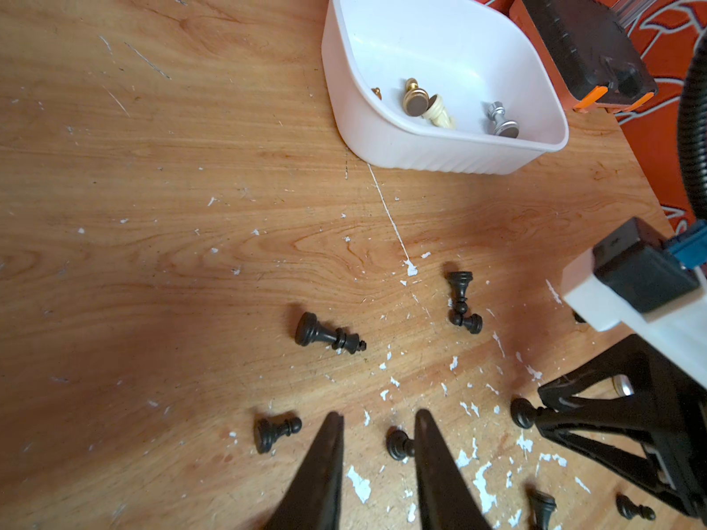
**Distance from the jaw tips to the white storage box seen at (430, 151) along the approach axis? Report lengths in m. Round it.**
Still 0.19 m.

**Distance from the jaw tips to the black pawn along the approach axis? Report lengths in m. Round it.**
Still 0.05 m.

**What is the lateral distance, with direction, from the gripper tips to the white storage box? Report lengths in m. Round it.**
Something like 0.04 m to the right.

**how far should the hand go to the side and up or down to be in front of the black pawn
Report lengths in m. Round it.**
Roughly 0.01 m to the right and 0.09 m down.

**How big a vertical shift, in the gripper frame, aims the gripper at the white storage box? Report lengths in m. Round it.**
Around 0.05 m up, I think.

